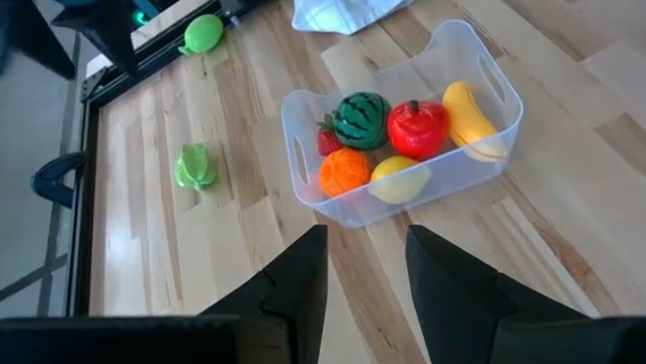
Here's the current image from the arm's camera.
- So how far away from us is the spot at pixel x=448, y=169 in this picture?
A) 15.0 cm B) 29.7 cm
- B) 29.7 cm
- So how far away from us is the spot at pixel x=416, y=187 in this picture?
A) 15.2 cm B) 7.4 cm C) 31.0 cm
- C) 31.0 cm
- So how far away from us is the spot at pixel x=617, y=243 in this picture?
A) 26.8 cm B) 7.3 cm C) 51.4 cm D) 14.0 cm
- A) 26.8 cm
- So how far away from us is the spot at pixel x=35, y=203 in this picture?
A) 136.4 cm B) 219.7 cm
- B) 219.7 cm
